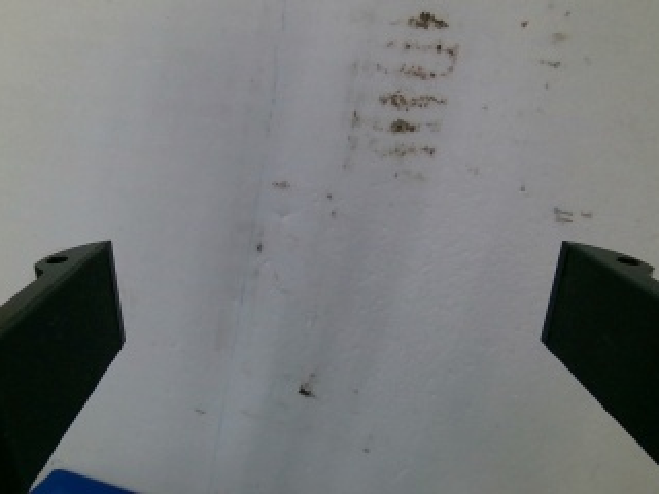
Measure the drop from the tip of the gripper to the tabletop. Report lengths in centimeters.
9.9
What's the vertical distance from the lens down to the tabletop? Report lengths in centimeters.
21.0
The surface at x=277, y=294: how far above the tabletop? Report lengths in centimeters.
0.0
